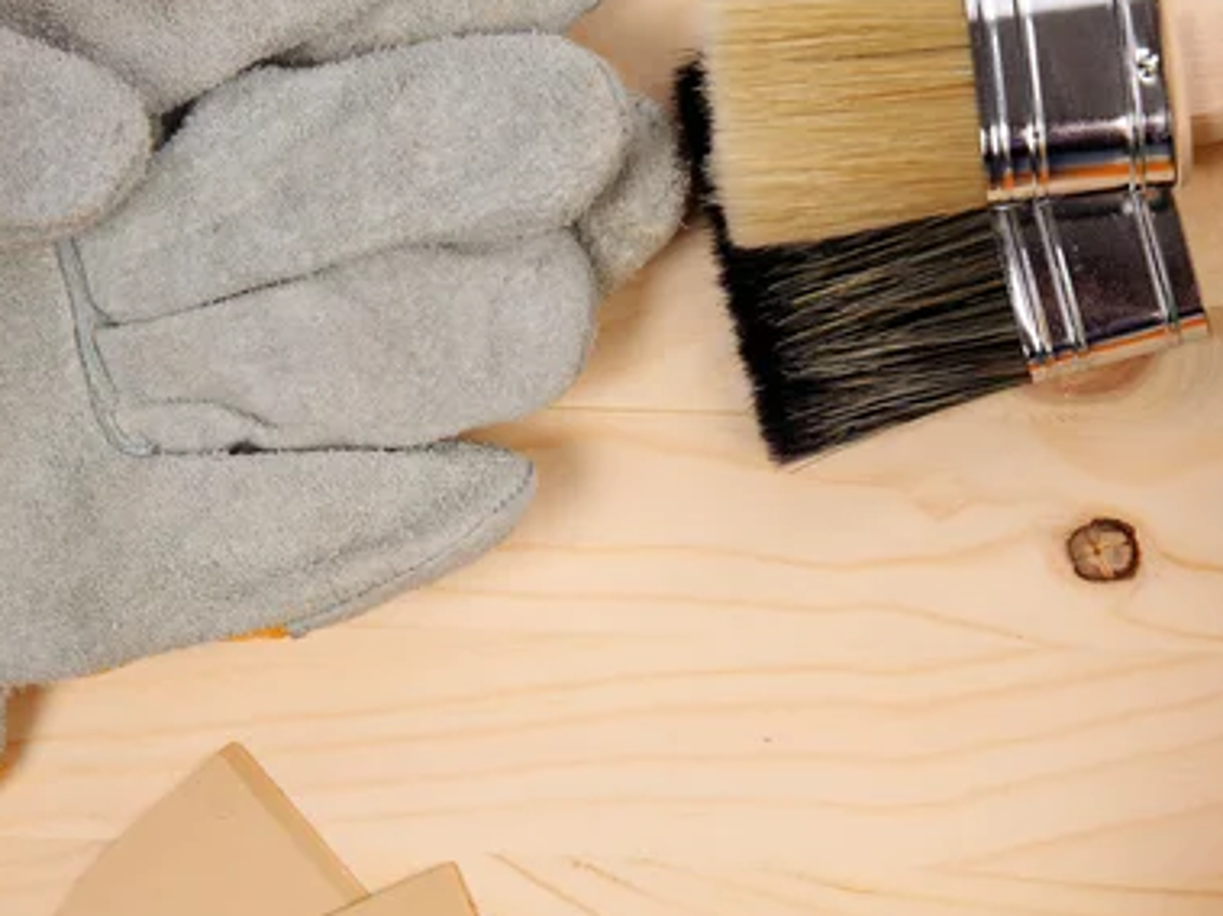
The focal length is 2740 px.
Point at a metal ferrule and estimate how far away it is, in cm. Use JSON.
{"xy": [1098, 278], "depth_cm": 46.7}
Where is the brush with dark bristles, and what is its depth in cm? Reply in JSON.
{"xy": [960, 291], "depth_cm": 47.7}
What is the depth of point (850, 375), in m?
0.48
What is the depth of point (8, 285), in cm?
48.4
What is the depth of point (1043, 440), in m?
0.51
